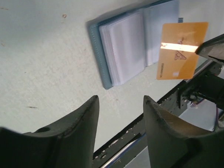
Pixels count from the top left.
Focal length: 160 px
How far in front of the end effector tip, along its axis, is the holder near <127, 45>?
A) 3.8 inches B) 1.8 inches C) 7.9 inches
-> A
